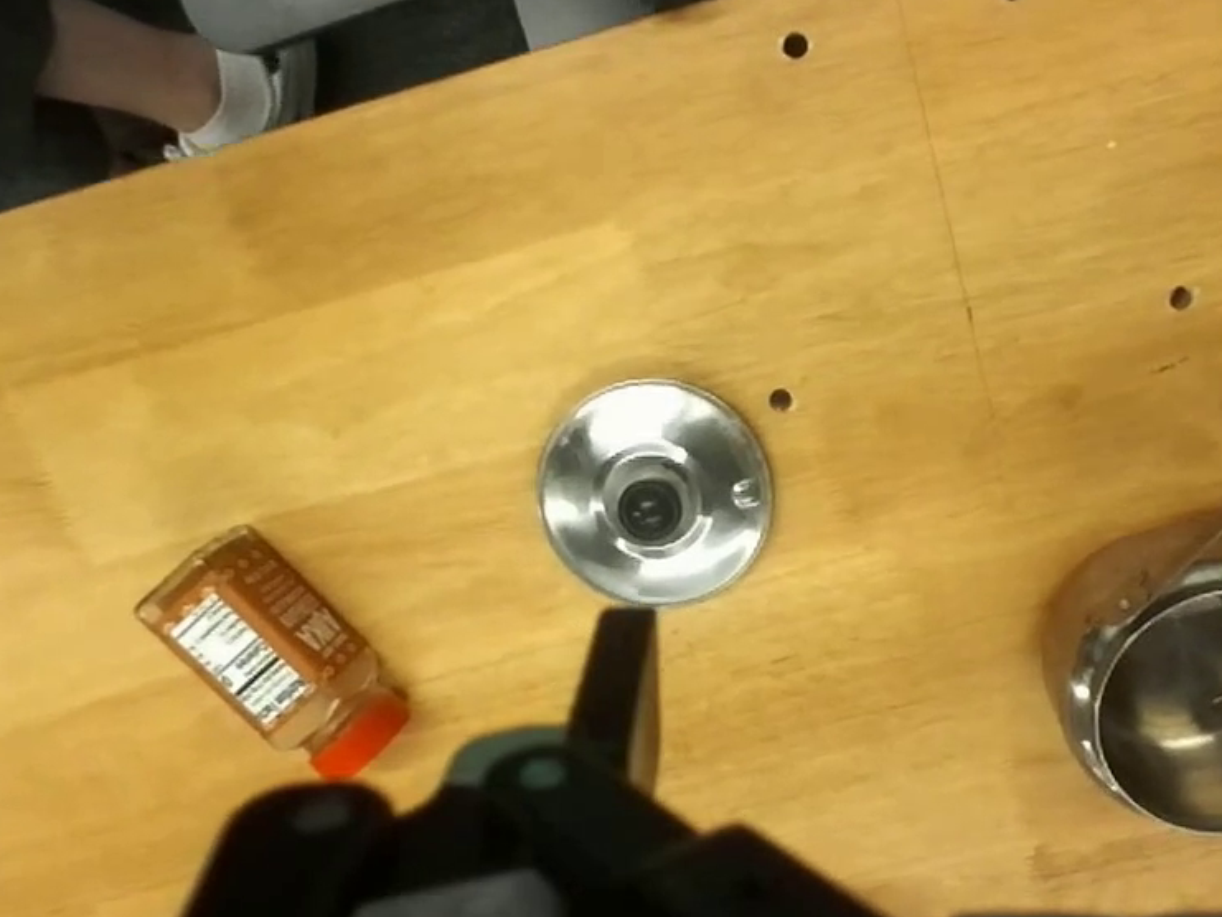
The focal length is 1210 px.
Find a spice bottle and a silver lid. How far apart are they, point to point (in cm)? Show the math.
Spice bottle: at (238, 614), depth ≈ 48.0 cm
Silver lid: at (657, 469), depth ≈ 47.7 cm
Difference across the image ≈ 17.6 cm
Depth difference = 48.0 − 47.7 = 0.3 cm
Distance = √(difference across the image² + depth difference²) = √(17.6² + 0.3²) = 17.6 cm
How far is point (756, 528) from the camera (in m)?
0.486
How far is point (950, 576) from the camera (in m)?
0.504
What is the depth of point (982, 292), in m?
0.469
